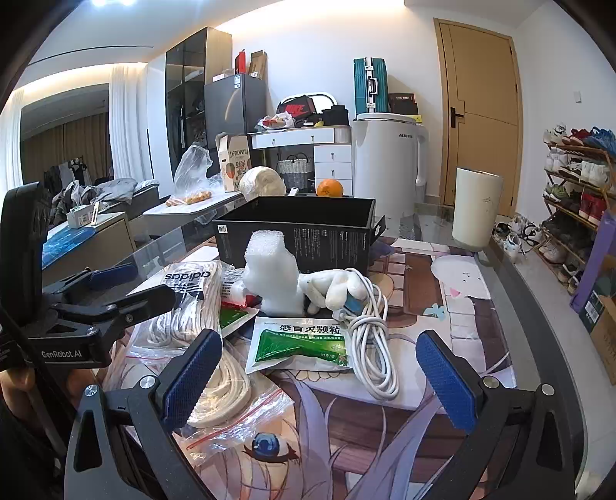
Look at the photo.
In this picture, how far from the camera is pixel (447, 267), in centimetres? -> 28.7 centimeters.
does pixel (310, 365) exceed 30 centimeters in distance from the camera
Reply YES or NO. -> NO.
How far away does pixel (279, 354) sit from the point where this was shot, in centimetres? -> 15.7 centimeters.
